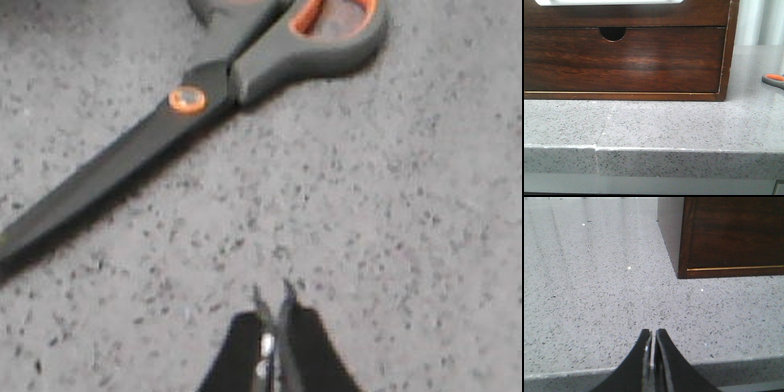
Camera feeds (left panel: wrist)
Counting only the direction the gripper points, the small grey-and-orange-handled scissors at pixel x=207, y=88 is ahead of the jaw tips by 12.2 cm.
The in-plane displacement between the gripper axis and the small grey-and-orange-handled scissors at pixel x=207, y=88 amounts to 1.9 cm to the left and 0.8 cm up.
